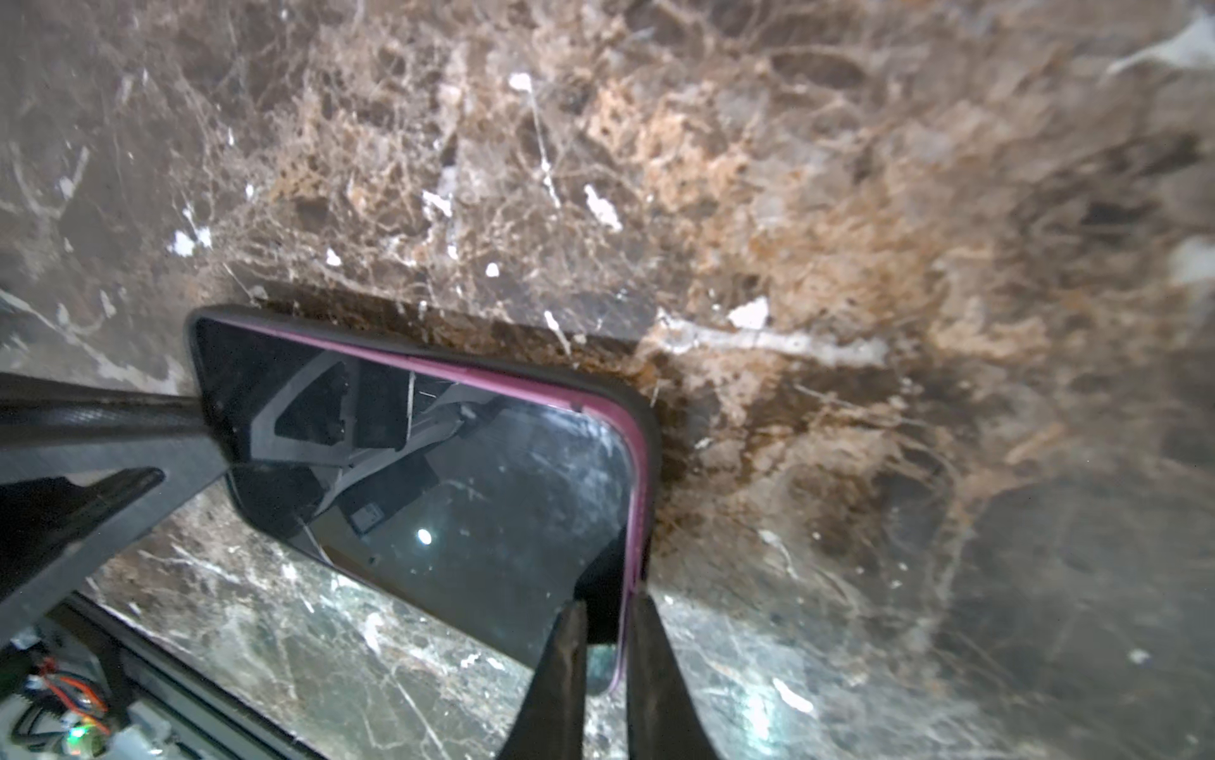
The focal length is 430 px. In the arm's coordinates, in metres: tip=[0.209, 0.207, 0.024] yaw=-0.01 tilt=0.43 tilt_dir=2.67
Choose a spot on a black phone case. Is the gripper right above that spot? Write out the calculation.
Black phone case: at (647, 422)
Going straight down, the gripper lands at: (605, 615)
Offset right in the picture: about 0.006 m
Offset up in the picture: about 0.041 m
Picture right, in the arm's axes = (cos(yaw), sin(yaw)) = (cos(-0.01), sin(-0.01)) = (1.000, -0.010)
Picture up, in the arm's axes = (-sin(yaw), cos(yaw)) = (0.010, 1.000)
Move = offset right * picture right + offset up * picture up = 0.006 * (1.000, -0.010) + 0.041 * (0.010, 1.000) = (0.006, 0.041) m
Target = tip + move = (0.209, 0.207) + (0.006, 0.041) = (0.215, 0.248) m
Length of the move = sqrt(0.006^2 + 0.041^2) = 0.041 m
Lined up (within 0.02 m)? 0.041 >= 0.02, so no
